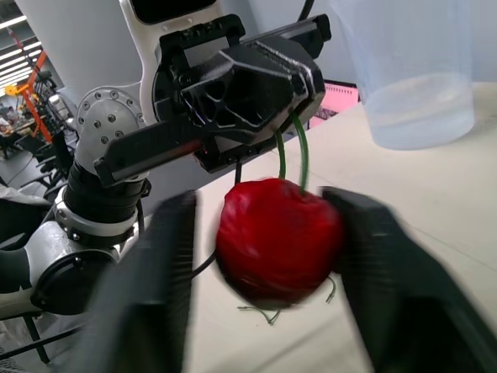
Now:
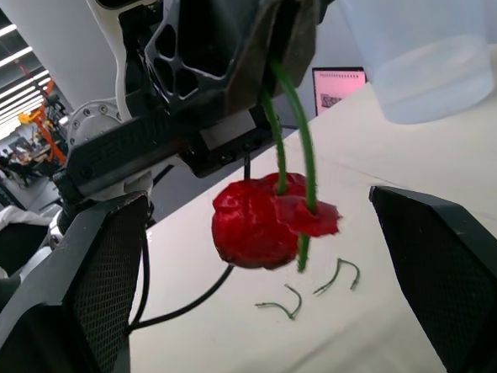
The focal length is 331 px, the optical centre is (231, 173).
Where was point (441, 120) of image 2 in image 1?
[424, 150]
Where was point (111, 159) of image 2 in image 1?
moved
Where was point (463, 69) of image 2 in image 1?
[449, 105]
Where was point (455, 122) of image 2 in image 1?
[436, 153]
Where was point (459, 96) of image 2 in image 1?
[443, 130]
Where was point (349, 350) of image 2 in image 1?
[319, 357]
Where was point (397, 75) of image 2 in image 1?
[389, 102]
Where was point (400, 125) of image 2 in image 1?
[387, 149]
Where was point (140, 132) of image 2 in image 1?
moved
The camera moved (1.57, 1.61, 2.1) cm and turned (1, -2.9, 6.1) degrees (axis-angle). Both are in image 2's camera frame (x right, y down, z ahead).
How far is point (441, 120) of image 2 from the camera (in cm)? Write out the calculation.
In image 1: (424, 150)
Lens distortion: small
Corrected for the turn = (424, 150) rotated by (-1, 2.9, -6.1) degrees = (443, 133)
Disparity in y = 133 − 120 = 13 px
Pixels from centre = 133 − 173 = -40 px
Depth = (focal length × move down − pixels from centre × move ahead) ÷ disparity = (331 × 1.61 − (-40) × 2.1) ÷ 13 = (532.91 − (-84)) ÷ 13 = 616.91 ÷ 13 = 47.5 cm
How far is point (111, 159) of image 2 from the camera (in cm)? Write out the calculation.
In image 1: it moved, so can't triangulate
Depth ≈ 10.8 cm
